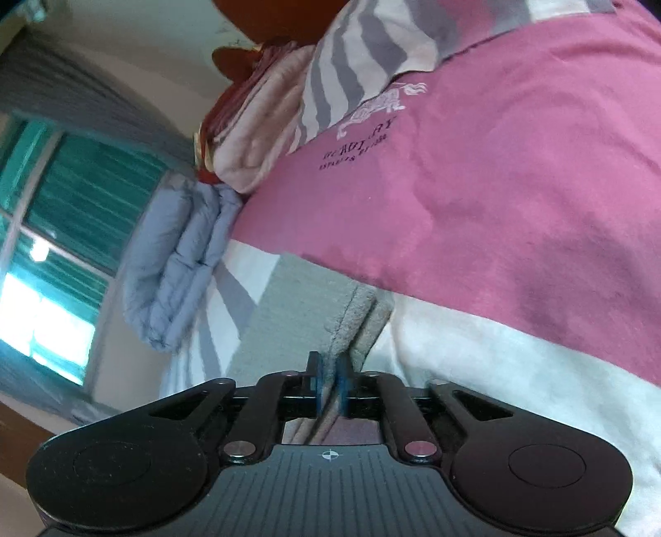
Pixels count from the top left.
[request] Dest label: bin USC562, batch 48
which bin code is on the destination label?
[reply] USC562
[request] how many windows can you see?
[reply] One
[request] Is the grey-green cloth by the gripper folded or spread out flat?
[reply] Folded
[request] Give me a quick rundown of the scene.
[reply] Tilted view of a bed with pink, white and grey striped bedding, with a folded greyish-green cloth near the gripper. A puffy blue-grey bundle and some pink and dark red fabric sit further back. There's a window with grey curtains on the left.
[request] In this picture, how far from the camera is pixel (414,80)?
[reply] Around 294mm
